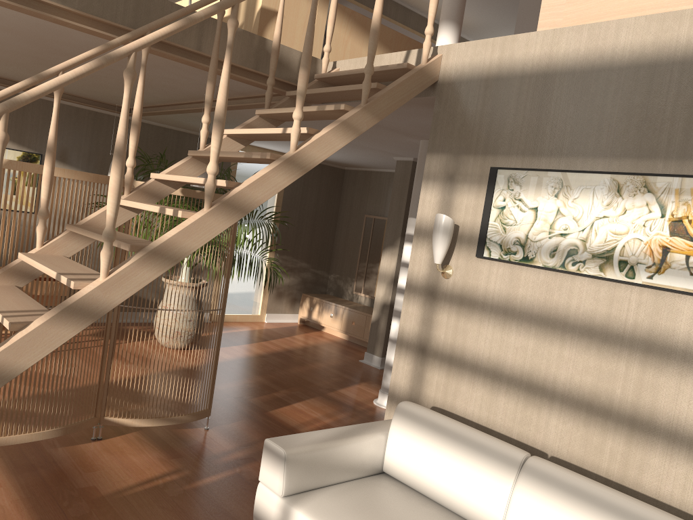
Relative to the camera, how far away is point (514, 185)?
3.10m

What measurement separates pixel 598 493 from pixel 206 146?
2779mm

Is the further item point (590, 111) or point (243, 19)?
point (243, 19)

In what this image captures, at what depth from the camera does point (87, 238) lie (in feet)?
10.7

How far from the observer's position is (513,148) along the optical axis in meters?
3.13

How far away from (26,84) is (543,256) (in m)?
2.68

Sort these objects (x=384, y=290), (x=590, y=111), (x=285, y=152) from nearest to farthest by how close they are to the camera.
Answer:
1. (x=590, y=111)
2. (x=384, y=290)
3. (x=285, y=152)

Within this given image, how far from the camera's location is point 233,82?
4434 millimetres

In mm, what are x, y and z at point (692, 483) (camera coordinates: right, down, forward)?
(1390, 898, 2410)

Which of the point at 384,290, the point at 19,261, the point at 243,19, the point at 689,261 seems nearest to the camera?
the point at 689,261

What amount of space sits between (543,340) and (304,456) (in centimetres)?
127

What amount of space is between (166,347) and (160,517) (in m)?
3.43

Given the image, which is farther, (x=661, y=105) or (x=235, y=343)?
(x=235, y=343)

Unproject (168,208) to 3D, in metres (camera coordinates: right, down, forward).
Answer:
(-0.82, -0.24, 2.76)

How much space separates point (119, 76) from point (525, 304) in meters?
3.77

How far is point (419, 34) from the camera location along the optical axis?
9704mm

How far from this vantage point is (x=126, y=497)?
312 centimetres

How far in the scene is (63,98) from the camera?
20.6 feet

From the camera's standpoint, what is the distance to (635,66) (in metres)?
2.69

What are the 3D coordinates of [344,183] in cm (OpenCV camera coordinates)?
(-4, -116, 914)

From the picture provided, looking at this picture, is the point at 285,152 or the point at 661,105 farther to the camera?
the point at 285,152

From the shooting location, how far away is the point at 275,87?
4114mm

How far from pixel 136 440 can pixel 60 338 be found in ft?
5.76
